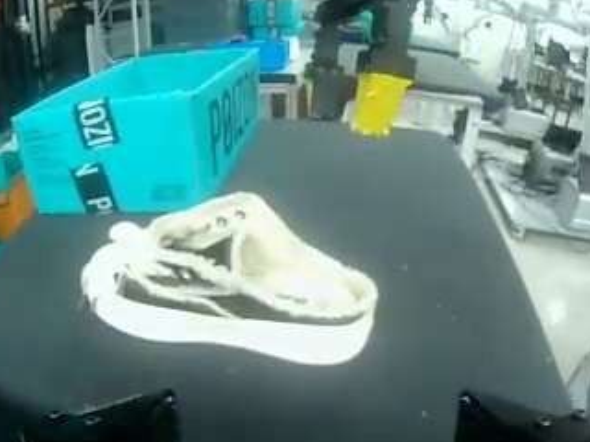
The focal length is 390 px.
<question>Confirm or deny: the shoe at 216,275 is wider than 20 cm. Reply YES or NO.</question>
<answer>NO.</answer>
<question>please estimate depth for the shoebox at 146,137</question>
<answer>Roughly 41.4 cm from the viewpoint.</answer>
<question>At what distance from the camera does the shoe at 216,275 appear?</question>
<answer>I'd estimate 25.4 cm.</answer>
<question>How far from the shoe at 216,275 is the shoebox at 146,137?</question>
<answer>About 26.0 cm apart.</answer>
